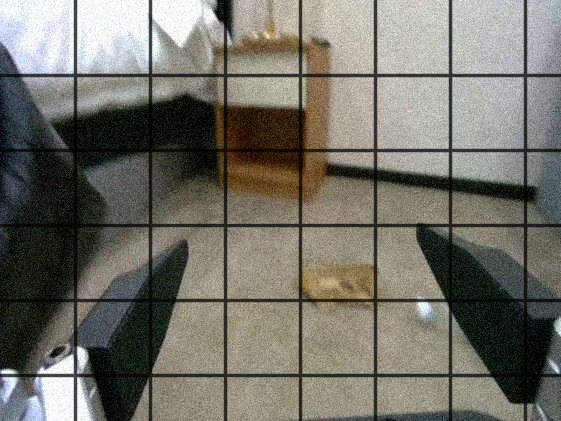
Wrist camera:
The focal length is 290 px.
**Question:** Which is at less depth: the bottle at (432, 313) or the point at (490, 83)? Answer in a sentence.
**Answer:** Of the bottle at (432, 313) and the point at (490, 83), the lower depth value goes to the bottle at (432, 313).

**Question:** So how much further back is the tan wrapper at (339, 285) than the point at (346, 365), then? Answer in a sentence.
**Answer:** How much farther the tan wrapper at (339, 285) is than the point at (346, 365) from the camera: 131 millimeters.

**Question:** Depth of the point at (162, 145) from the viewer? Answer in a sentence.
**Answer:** Relative to the camera, the point at (162, 145) sits at a depth of 1031 millimeters.

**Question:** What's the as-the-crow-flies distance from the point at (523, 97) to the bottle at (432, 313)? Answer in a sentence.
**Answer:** The distance of the point at (523, 97) from the bottle at (432, 313) is about 883 millimeters.

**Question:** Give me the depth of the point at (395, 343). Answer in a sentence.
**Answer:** Looking through the camera, the point at (395, 343) is about 558 millimeters away.

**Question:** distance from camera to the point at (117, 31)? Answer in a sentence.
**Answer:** Measured from the camera, the point at (117, 31) is 749 millimeters away.

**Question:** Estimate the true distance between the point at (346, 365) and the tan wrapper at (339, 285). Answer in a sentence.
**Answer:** The 3D distance between the point at (346, 365) and the tan wrapper at (339, 285) comes to 156 millimeters.

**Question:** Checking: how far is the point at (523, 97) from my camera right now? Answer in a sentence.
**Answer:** The point at (523, 97) is at a depth of 1046 millimeters.

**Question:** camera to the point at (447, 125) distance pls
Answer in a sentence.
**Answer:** In this image, the depth of the point at (447, 125) is roughly 1160 millimeters.

